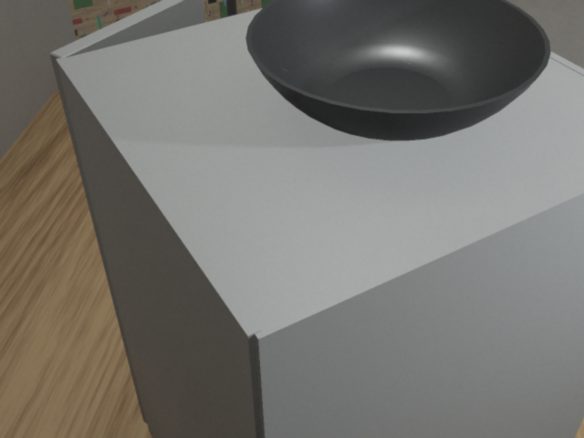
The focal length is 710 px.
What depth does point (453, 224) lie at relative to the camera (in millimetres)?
370

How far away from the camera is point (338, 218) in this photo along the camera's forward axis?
14.76 inches

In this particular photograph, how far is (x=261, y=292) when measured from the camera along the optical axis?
0.34 metres

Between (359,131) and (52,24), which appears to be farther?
(52,24)

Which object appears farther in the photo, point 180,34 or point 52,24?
point 52,24

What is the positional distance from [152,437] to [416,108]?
532 mm

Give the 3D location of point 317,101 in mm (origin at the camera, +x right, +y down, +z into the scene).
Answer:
(13, -62, 378)

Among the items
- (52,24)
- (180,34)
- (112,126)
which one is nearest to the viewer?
(112,126)

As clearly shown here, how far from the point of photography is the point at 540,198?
386 millimetres

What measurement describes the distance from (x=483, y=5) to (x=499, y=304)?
203 mm

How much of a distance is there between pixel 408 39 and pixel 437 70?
0.112 ft

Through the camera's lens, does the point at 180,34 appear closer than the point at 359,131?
No

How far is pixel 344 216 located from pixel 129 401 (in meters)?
0.57

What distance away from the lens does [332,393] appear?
1.223 feet

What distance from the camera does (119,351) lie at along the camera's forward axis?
2.981ft

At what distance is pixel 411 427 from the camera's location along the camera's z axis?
44.6cm

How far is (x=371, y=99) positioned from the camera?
1.506ft

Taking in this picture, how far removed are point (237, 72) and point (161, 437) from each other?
41.1cm

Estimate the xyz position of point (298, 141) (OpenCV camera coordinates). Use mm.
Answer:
(4, -47, 430)

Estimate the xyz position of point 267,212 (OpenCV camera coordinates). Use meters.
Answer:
(-0.013, -0.004, 0.380)

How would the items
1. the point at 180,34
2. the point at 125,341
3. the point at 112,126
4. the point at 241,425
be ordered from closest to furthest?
1. the point at 241,425
2. the point at 112,126
3. the point at 180,34
4. the point at 125,341

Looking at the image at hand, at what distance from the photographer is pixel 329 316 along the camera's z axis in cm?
33.1

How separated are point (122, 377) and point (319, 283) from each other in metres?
0.61
